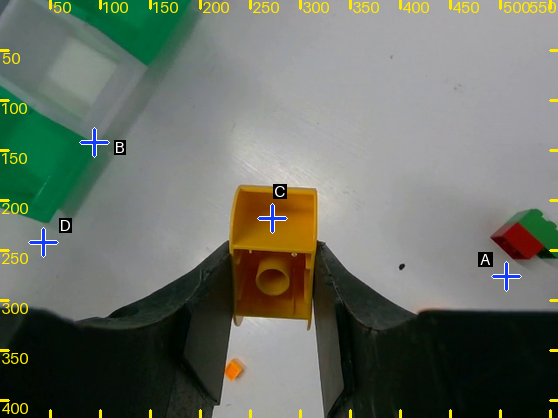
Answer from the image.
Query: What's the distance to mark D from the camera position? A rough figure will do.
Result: Roughly 464 millimeters.
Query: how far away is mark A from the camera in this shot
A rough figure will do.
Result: Roughly 345 millimeters.
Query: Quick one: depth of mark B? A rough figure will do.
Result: Roughly 434 millimeters.
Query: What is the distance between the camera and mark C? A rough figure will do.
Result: Roughly 137 millimeters.
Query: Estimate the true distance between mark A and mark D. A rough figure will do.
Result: Roughly 570 millimeters.
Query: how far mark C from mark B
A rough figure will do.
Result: Roughly 391 millimeters.
